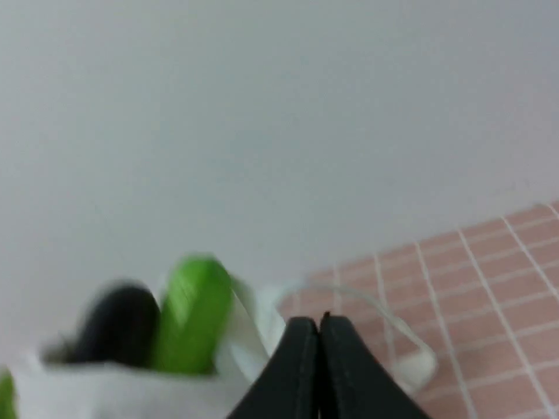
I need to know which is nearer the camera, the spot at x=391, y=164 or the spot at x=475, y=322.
spot at x=475, y=322
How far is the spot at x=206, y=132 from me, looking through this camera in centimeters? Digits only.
52.8
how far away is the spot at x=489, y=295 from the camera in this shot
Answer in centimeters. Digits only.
43.6
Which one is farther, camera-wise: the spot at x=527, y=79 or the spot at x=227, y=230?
spot at x=227, y=230
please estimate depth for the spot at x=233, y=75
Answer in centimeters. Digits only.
50.1
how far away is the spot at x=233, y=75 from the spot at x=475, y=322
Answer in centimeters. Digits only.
30.5
